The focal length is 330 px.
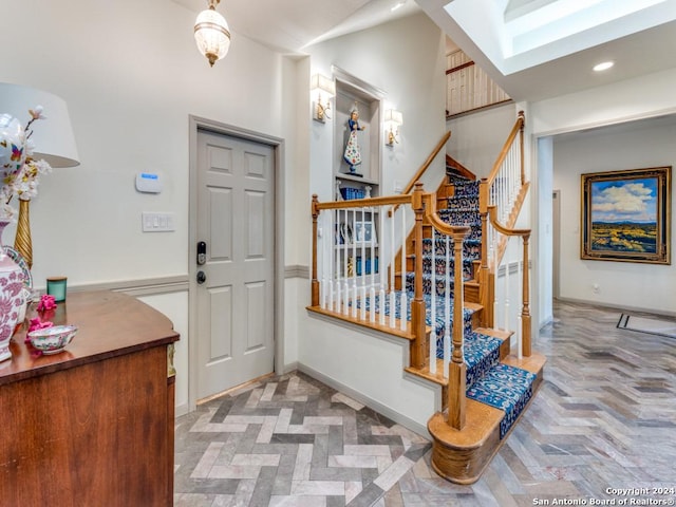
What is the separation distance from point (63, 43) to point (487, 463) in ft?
10.6

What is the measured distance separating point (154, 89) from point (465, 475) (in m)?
2.86

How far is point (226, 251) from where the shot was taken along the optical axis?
2.54m

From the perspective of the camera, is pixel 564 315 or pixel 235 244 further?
pixel 564 315

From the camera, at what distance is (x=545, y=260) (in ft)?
14.0

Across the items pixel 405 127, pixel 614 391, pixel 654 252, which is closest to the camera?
pixel 614 391

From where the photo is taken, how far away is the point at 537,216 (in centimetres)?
386

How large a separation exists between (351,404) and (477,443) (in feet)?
3.21

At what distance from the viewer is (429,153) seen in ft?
14.3

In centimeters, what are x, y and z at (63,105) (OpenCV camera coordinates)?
(-112, -61, 133)

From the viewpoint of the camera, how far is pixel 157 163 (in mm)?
2102

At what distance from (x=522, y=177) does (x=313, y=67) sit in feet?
8.88

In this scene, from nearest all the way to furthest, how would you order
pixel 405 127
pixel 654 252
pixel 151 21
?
pixel 151 21, pixel 405 127, pixel 654 252

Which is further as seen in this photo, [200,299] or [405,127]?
[405,127]

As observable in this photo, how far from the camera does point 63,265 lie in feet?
5.85

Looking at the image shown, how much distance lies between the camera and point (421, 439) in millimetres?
1978

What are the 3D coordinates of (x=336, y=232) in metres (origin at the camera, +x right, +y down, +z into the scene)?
(-0.01, -0.19, 2.94)

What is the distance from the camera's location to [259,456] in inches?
72.4

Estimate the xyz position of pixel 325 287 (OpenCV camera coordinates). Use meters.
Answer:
(-0.10, 0.29, 2.78)

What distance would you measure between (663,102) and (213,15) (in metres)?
3.99

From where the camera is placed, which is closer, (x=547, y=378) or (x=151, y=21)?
(x=151, y=21)

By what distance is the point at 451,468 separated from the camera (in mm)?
1661

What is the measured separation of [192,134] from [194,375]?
1700 mm
